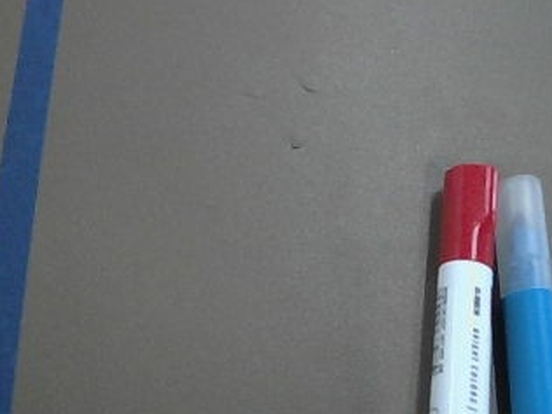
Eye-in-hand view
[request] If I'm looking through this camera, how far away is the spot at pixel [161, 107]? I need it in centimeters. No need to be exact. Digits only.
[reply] 24
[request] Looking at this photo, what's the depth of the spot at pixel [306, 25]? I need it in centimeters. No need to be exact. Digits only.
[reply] 26
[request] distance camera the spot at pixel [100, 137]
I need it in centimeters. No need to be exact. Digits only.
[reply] 24
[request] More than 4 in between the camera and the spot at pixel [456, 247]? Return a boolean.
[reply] True
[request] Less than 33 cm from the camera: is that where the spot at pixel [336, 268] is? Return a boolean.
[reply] True
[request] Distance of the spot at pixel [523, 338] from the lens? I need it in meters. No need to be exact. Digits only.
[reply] 0.21
